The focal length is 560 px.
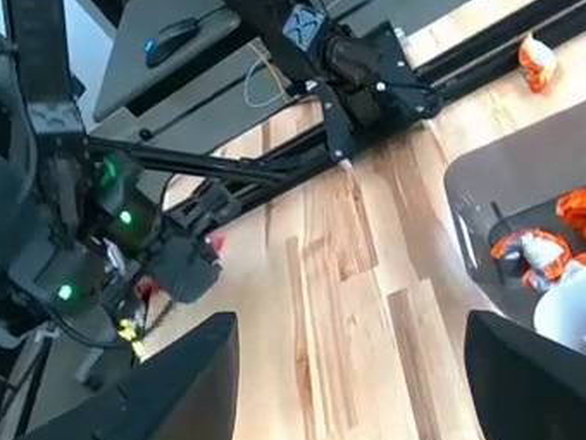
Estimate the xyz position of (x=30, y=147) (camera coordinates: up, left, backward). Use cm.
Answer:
(5.7, 20.9, -45.3)

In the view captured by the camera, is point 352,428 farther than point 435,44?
No

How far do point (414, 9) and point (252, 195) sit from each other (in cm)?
214.3

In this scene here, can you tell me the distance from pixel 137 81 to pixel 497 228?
0.82 metres

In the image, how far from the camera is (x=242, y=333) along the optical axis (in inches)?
23.47

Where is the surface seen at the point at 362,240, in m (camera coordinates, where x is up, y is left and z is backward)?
(-0.022, -0.074, -0.583)

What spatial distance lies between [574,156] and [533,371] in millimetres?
429

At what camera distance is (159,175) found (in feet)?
3.00

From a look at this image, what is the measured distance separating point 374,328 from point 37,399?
6.596ft

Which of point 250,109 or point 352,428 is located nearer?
point 352,428

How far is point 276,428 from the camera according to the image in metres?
0.49

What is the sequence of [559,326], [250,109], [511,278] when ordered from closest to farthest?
[559,326]
[511,278]
[250,109]

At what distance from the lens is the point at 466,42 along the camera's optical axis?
67.2 centimetres

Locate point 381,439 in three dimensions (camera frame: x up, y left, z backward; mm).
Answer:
(-172, -70, -432)

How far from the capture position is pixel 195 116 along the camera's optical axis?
3188 mm

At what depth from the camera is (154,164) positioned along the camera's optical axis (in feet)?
2.23

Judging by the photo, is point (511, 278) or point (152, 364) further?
point (511, 278)

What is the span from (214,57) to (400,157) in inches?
22.25

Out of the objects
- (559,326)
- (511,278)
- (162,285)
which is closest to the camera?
(559,326)

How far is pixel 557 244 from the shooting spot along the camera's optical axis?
413mm

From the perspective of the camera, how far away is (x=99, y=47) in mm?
3362

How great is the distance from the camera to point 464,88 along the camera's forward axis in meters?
0.64

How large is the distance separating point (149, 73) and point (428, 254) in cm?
76.3
